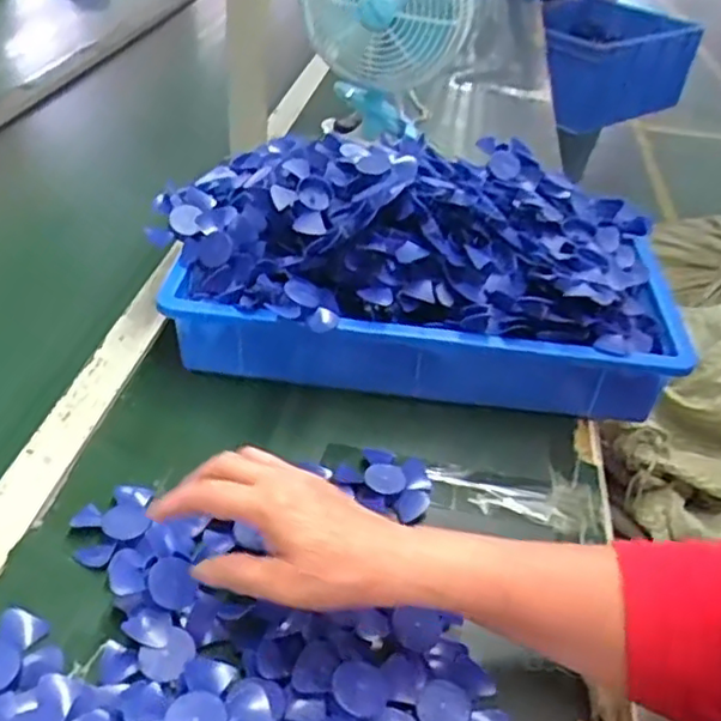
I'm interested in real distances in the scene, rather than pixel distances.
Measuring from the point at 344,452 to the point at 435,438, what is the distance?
0.07 meters

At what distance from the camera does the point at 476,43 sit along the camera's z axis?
130.8cm

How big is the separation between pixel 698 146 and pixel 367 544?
1797 mm

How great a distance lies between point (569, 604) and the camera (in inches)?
15.29

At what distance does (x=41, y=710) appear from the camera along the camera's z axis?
37.8 centimetres

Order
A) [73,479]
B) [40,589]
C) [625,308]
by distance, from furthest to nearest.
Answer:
[625,308], [73,479], [40,589]

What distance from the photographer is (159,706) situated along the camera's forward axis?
1.254 ft

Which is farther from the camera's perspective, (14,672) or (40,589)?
(40,589)

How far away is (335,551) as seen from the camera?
1.252ft

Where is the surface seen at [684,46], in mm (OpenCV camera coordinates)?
(793, -770, 1833)

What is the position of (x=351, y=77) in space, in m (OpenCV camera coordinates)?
(-0.011, -0.362, 0.956)

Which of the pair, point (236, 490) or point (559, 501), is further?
point (559, 501)

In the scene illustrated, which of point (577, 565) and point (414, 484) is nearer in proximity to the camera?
point (577, 565)

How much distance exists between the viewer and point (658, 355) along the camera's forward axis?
23.26 inches

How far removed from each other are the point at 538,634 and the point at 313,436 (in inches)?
10.39

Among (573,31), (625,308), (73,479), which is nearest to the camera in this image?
(73,479)

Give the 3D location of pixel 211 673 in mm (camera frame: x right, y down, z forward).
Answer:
(-80, 169, 403)

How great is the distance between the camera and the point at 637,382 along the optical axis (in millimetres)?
589

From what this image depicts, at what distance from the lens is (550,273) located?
597 millimetres

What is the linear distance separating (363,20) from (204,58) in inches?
63.19

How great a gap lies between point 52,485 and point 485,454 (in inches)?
12.84

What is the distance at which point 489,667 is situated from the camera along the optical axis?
46.1 cm

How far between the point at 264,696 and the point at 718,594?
0.24 meters
